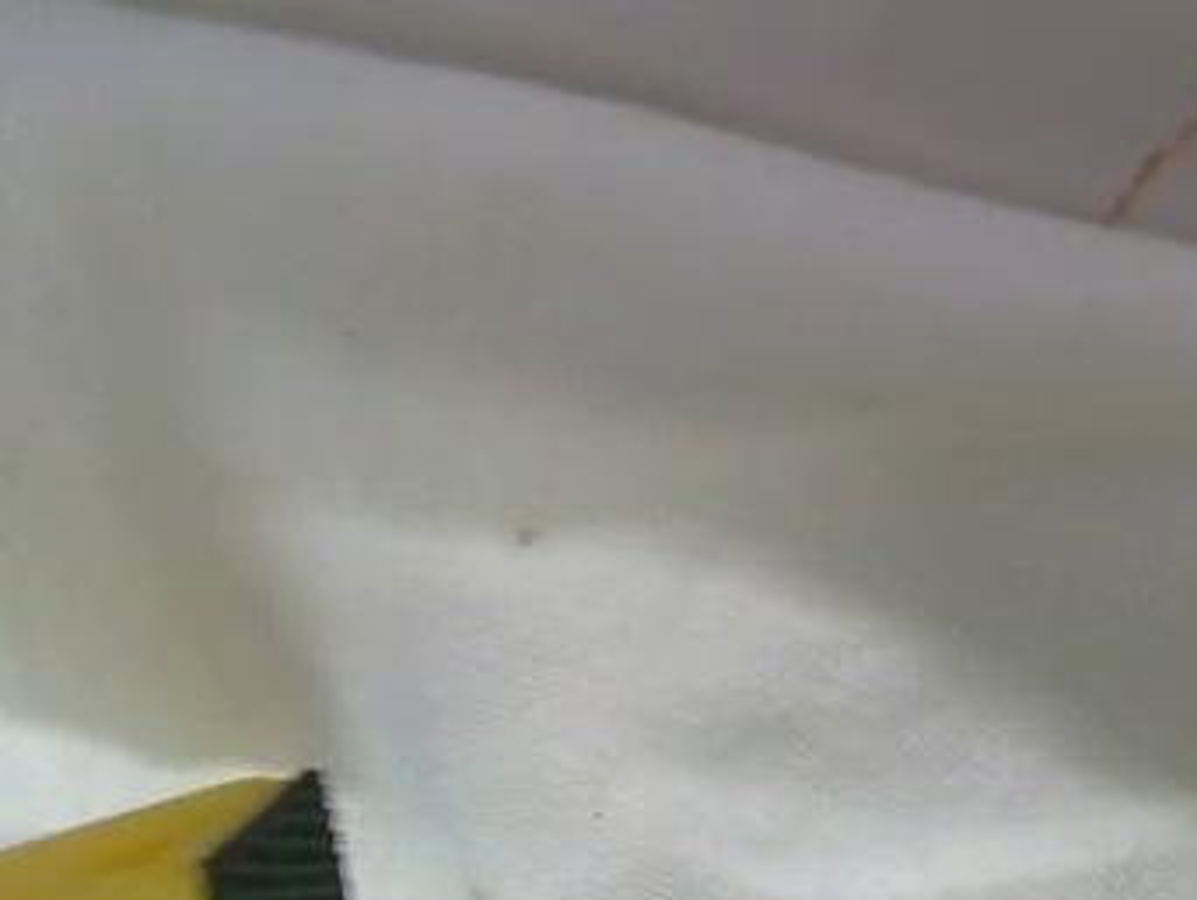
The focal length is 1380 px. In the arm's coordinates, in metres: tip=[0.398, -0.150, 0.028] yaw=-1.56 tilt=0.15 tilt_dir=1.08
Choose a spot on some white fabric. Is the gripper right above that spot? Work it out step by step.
White fabric: at (820, 600)
Where the gripper would land: (822, 773)
Gap right in the image ≈ 0.000 m
Gap up in the image ≈ 0.015 m
Image right, in the arm's axes = (cos(yaw), sin(yaw)) = (cos(-1.56), sin(-1.56)) = (0.011, -1.000)
Image up, in the arm's axes = (-sin(yaw), cos(yaw)) = (1.000, 0.011)
Move = gap right × image right + gap up × image up = 0.000 × (0.011, -1.000) + 0.015 × (1.000, 0.011) = (0.015, 0.000) m
New position = tip + move = (0.398, -0.150) + (0.015, 0.000) = (0.413, -0.150) m
Length of the move = √(0.015² + 0.000²) = 0.015 m
Lined up (within 0.02 m)? 0.015 < 0.02, so yes
